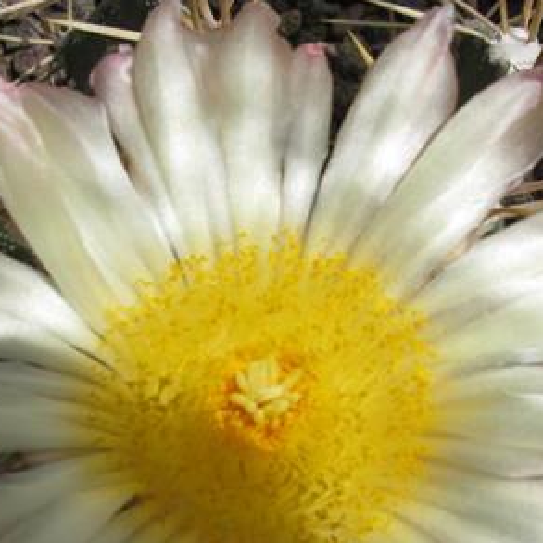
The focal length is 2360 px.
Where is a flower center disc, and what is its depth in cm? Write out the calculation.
Pixel: (265, 401)
Endpoints: (110, 371), (429, 430)
Size in the image = sqrt((429 - 110)^2 + (430 - 371)^2) = 324 px
Actual size: about 2.9 cm
Distance from the camera = focal length * actual size / size in the image = 2360 * 2.9 / 324 = 21.1 cm
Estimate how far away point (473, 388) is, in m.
0.211
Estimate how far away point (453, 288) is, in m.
0.213
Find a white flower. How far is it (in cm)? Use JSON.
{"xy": [267, 427], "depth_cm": 21.1}
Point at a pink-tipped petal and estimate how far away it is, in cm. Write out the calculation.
Pixel: (386, 130)
Endpoints: (319, 251), (451, 10)
Size in the image = sqrt((451 - 319)^2 + (251 - 10)^2) = 275 px
Actual size: about 2.5 cm
Distance from the camera = focal length * actual size / size in the image = 2360 * 2.5 / 275 = 21.5 cm
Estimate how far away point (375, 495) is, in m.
0.214
